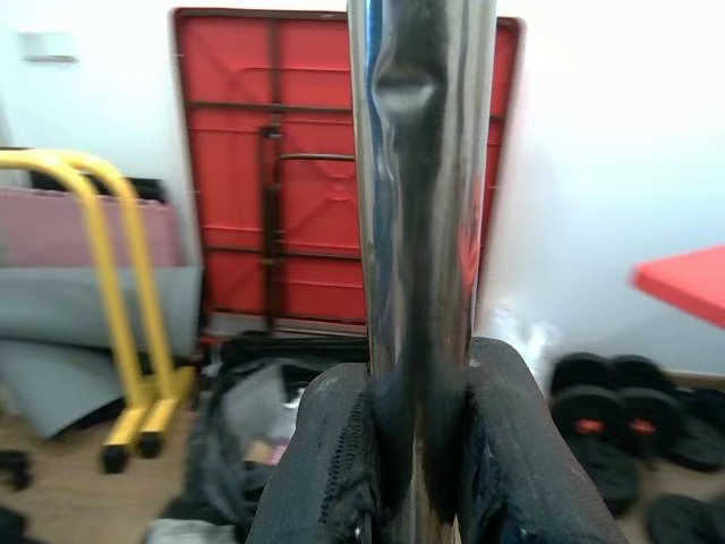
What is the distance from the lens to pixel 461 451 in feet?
0.258

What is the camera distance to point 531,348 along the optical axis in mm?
1250

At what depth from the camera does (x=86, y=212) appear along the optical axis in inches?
41.62

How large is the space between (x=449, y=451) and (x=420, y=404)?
0.013 metres

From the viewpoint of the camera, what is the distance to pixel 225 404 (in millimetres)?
986

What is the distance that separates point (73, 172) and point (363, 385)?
1.188 metres

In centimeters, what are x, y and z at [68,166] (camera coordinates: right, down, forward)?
(-66.9, -22.1, 104.5)

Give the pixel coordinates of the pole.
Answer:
(423,171)

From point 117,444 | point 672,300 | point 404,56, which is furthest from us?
point 117,444

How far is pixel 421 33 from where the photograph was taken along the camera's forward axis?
0.064 metres

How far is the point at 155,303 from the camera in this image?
3.950ft

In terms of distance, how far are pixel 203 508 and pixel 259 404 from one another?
0.781ft

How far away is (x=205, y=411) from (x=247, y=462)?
14.4 cm

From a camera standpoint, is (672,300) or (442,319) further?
(672,300)

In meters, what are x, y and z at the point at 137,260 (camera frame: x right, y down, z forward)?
(-0.560, -0.008, 1.144)

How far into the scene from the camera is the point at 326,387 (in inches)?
3.15

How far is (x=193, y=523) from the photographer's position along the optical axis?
3.334 feet

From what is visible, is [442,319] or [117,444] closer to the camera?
[442,319]
